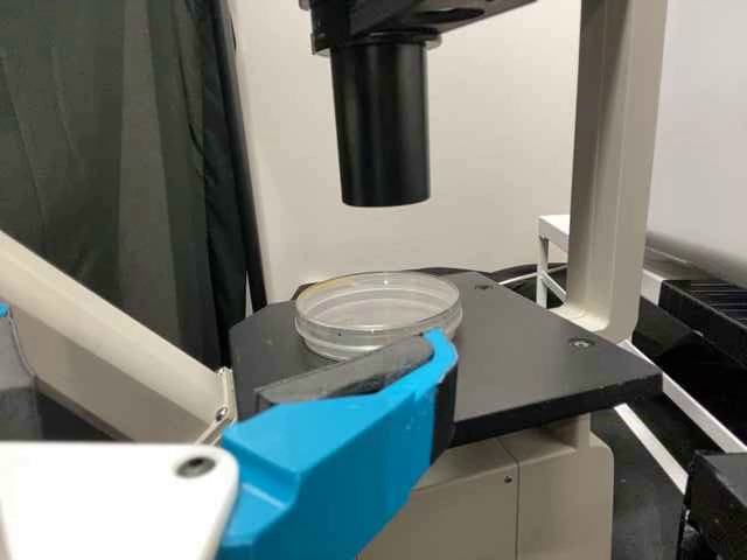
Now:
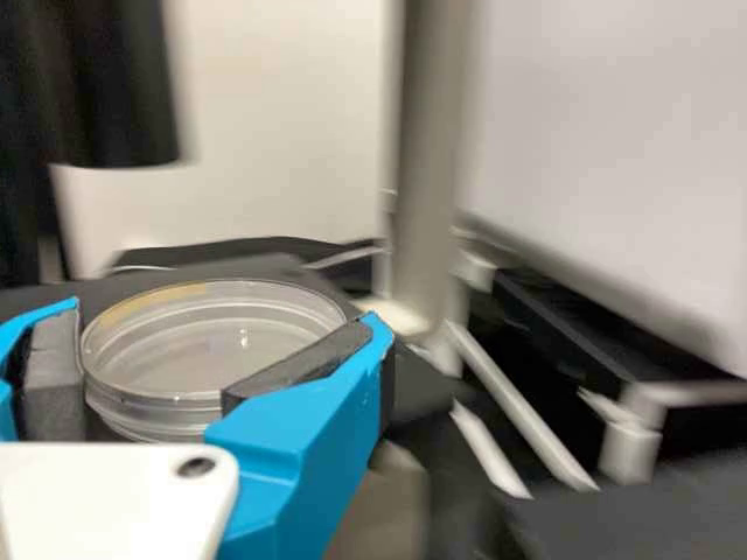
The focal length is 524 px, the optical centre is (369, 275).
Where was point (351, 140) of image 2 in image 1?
[500, 175]
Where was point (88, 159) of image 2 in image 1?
[366, 201]
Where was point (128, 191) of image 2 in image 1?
[307, 236]
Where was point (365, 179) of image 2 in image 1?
[515, 209]
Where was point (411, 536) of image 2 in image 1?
[601, 509]
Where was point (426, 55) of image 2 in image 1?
[595, 99]
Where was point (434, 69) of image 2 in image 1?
[603, 109]
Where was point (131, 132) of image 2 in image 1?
[394, 181]
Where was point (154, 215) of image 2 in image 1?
[327, 254]
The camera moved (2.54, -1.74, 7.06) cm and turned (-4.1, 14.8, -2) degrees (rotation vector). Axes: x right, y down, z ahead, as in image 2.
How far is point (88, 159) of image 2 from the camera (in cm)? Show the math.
Same point in image 1: (366, 201)
Lens distortion: small
Corrected for the turn = (366, 201) rotated by (4.1, -14.8, 2) degrees = (230, 156)
Disparity in x = 230 − 88 = 142 px
Pixels from centre = 230 − 369 = -139 px
Depth = (focal length × move right − pixels from centre × move ahead) / disparity = (524 × 2.54 − (-139) × 7.06) / 142 = (1330.96 − (-981.34)) / 142 = 2312.3 / 142 = 16.3 cm
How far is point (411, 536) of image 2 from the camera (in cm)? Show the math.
Same point in image 1: (601, 509)
Lens distortion: small
Corrected for the turn = (601, 509) rotated by (4.1, -14.8, 2) degrees = (442, 455)
Disparity in y = 455 − 536 = -81 px
Pixels from centre = 455 − 275 = 180 px
Depth = (focal length × move down − pixels from centre × move ahead) / disparity = (524 × (-1.74) − 180 × 7.06) / (-81) = (-911.76 − 1270.8) / (-81) = -2182.56 / (-81) = 26.9 cm
